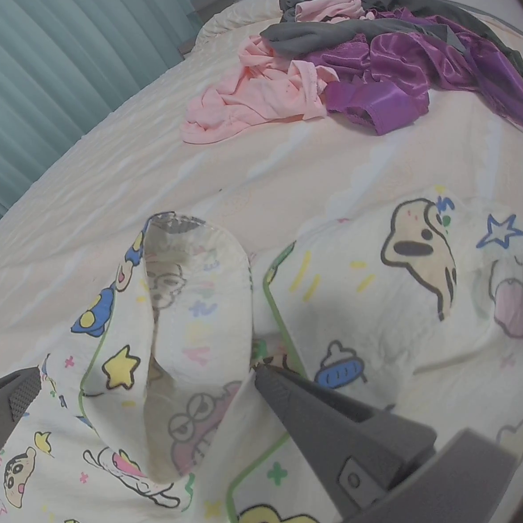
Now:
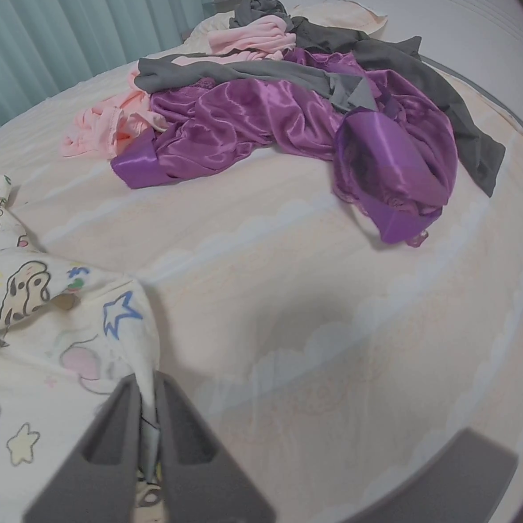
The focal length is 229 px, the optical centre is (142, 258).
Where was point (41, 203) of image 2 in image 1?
[260, 179]
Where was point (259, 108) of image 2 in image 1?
[419, 54]
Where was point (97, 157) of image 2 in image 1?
[282, 124]
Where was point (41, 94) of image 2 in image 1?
[64, 139]
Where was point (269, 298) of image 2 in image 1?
out of view
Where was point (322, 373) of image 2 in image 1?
out of view
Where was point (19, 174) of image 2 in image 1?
[149, 178]
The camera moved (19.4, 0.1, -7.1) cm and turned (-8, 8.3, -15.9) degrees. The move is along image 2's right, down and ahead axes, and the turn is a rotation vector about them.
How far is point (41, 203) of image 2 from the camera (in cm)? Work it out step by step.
Match in image 1: (260, 179)
Lens distortion: too large to triangulate
Depth ~ 23.5 cm
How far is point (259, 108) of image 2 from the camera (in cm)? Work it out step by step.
Match in image 1: (419, 54)
Lens distortion: too large to triangulate
Depth ~ 15.7 cm
